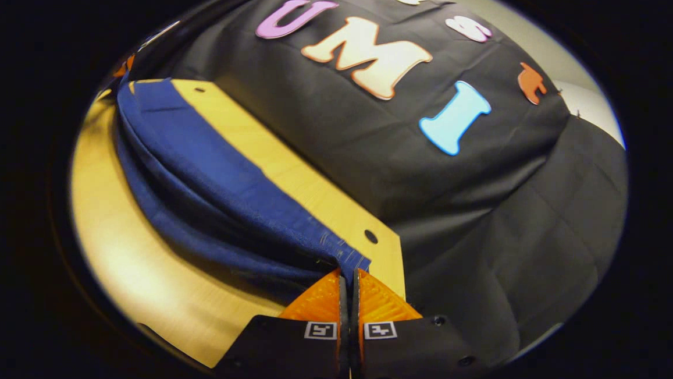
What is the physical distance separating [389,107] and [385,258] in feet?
1.42

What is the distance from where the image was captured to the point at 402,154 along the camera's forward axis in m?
0.46

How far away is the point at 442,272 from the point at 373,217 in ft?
1.34

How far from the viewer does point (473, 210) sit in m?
0.56

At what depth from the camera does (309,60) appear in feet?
1.30

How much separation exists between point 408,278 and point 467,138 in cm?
68.4

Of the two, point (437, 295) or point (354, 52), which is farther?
point (437, 295)

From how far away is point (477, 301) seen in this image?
1.252 ft

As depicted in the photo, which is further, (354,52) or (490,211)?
(490,211)

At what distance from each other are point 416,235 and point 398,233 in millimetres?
77

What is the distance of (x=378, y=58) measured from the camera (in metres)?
0.36

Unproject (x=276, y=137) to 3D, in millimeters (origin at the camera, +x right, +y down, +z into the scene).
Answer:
(-185, -180, 528)

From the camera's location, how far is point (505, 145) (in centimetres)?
37.1

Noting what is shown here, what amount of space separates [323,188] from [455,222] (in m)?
0.51

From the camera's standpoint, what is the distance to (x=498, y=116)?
346mm

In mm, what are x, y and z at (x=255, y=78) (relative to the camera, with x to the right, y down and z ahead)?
(-270, -398, 453)

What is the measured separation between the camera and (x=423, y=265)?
26.95 inches

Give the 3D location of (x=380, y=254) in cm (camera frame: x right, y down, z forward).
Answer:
(10.7, 18.1, 42.3)

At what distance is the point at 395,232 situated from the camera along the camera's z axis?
2.035 ft

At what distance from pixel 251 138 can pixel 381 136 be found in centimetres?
33.9

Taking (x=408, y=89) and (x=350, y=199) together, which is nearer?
(x=408, y=89)
